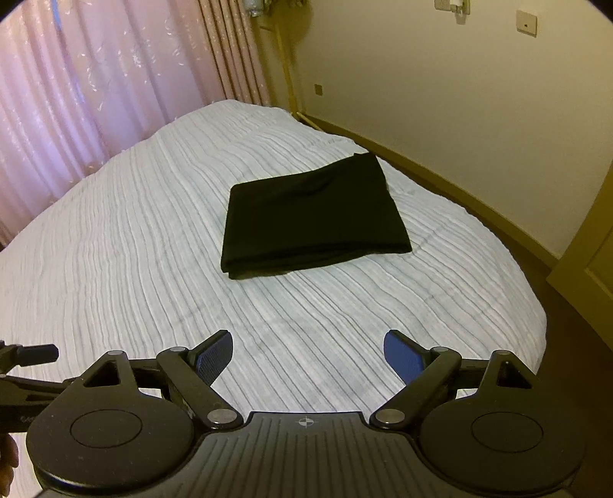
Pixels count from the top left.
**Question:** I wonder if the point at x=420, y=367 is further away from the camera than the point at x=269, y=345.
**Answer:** Nope

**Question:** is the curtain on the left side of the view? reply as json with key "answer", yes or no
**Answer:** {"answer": "yes"}

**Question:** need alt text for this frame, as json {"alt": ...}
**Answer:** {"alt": "Folded dark cloth on a white bed beside a plain wall, seen past black gripper jaws"}

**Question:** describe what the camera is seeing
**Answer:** A folded black cloth lies on a bed with a white ribbed cover, with a pinkish curtain on the left, a plain wall on the right and black gripper parts along the bottom edge.

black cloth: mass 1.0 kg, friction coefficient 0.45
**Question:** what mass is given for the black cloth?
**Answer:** 1.0 kg

